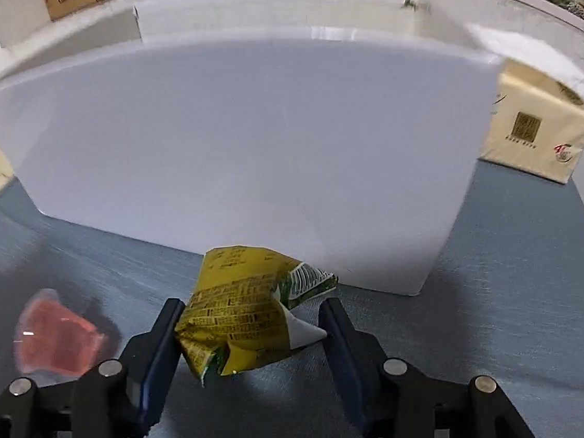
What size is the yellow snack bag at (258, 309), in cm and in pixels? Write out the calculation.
Physical span ~ 4.2 cm
Opposite edges: (235, 373), (279, 253)
Span in pixels = sqrt((279 - 235)**2 + (373 - 253)**2) = 128 px
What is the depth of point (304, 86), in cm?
8.6
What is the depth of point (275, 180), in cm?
11.9
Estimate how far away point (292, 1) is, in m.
0.226
